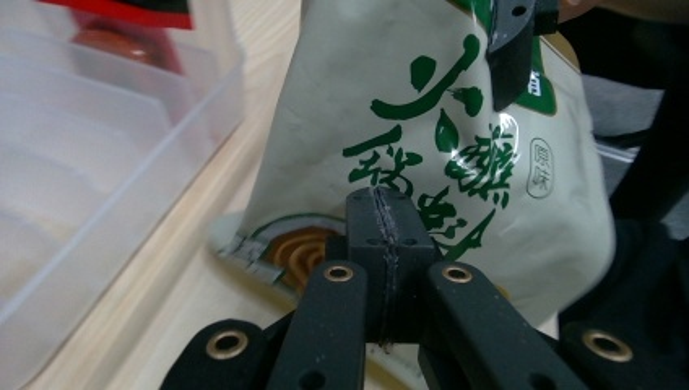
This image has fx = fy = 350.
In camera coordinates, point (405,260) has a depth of 7.8 centimeters.
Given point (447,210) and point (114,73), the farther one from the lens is point (114,73).
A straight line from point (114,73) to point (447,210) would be 21.0 centimeters long.
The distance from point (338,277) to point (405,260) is 1.6 centimeters.
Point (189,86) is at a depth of 20.8 centimeters.
